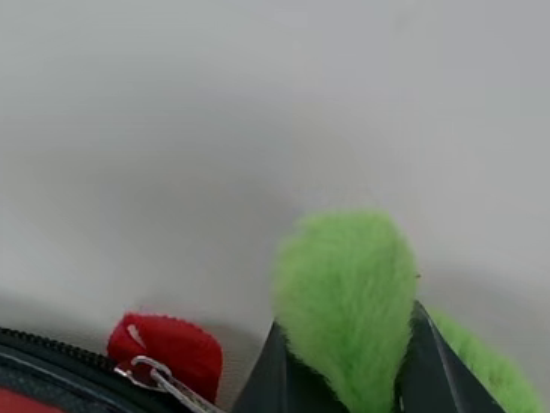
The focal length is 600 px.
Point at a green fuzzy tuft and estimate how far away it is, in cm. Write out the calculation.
Location: (344, 287)
Opposite edges: (277, 319), (408, 337)
Span in the image = sqrt((408 - 277)^2 + (337 - 319)^2) = 132 px
Real span: about 1.5 cm
Depth = focal length * real span / span in the image = 600 * 1.5 / 132 = 6.8 cm
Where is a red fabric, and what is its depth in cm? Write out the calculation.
Location: (169, 339)
Opposite edges: (116, 326), (220, 370)
Span in the image = sqrt((220 - 116)^2 + (370 - 326)^2) = 113 px
Real span: about 2.2 cm
Depth = focal length * real span / span in the image = 600 * 2.2 / 113 = 11.7 cm
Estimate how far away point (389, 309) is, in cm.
6.8
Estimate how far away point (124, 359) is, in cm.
11.1
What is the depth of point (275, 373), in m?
0.068
